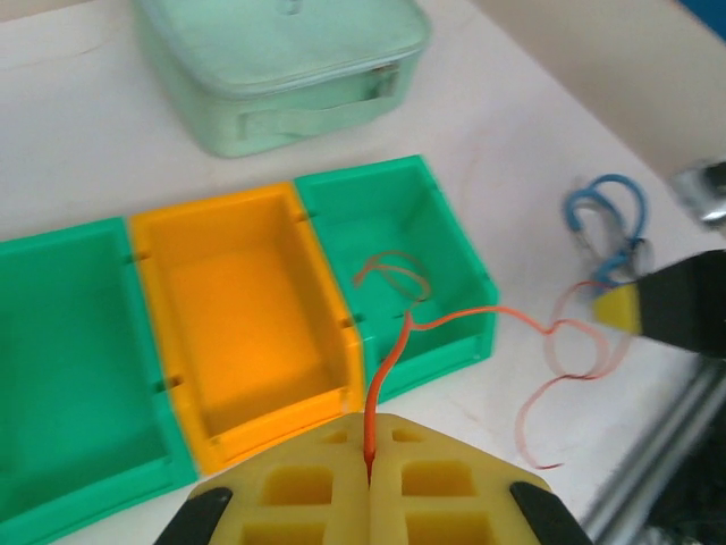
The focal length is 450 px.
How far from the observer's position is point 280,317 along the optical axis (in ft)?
1.24

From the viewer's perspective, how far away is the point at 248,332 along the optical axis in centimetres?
36.7

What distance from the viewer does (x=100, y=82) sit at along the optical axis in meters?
0.44

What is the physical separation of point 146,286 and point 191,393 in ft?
0.25

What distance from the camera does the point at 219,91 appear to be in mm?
363

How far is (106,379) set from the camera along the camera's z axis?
12.89 inches

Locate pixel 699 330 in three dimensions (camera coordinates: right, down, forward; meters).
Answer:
(0.204, 0.036, 0.268)

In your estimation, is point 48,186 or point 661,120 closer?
point 48,186

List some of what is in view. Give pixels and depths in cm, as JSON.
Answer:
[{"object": "mint-green rounded soft case", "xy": [284, 68], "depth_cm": 38.5}]

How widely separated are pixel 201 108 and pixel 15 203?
17.3 centimetres

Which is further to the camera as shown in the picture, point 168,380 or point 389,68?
point 389,68

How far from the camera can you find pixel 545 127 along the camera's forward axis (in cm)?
56.8

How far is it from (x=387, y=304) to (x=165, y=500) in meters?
0.23

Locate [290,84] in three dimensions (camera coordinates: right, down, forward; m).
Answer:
(-0.063, -0.161, 0.382)

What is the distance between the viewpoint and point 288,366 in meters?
0.36

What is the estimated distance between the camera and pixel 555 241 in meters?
0.49

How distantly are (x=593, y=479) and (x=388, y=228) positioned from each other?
290mm

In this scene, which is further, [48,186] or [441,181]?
[441,181]
